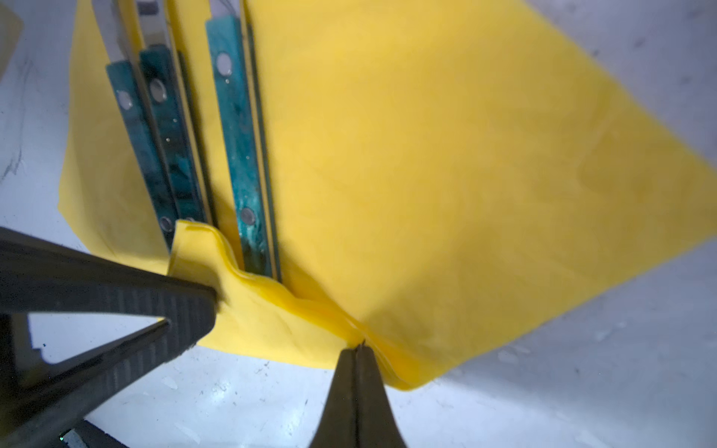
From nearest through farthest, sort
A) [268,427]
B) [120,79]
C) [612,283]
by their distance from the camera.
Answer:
[612,283], [120,79], [268,427]

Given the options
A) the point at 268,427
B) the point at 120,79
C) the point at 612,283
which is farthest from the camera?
the point at 268,427

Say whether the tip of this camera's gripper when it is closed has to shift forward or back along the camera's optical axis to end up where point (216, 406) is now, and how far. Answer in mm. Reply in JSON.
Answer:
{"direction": "forward", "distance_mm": 69}

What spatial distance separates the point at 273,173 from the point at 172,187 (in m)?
0.043

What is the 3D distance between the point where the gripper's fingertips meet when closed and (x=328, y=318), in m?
0.017

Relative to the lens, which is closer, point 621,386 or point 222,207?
point 621,386

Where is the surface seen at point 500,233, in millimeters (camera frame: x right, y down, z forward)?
(40, 4, 70)

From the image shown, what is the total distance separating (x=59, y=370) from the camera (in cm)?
9.0

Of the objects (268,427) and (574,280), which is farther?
(268,427)

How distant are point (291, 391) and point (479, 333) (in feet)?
0.329

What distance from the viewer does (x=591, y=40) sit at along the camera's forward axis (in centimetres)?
5.4

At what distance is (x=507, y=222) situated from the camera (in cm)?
6.8

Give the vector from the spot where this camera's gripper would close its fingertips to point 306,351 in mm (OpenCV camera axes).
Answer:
(-18, 0, 7)

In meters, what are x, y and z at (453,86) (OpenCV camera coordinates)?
(0.025, -0.031, 0.064)

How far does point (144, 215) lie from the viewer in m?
0.124

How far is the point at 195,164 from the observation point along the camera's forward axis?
9.4 cm

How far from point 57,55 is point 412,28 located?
6.48 inches

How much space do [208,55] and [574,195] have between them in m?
0.115

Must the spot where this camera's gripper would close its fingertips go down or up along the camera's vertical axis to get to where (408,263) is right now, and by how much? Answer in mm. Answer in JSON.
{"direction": "up", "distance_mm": 36}

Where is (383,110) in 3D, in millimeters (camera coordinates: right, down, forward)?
(8, -28, 71)

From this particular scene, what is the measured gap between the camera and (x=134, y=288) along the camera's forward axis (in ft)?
0.280

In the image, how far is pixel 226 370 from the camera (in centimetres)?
14.6

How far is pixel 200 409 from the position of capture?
173mm

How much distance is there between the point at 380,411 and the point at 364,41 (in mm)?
91

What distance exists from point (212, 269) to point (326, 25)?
89 mm

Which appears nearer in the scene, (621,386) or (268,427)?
(621,386)

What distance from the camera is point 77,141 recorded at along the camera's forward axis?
127 millimetres
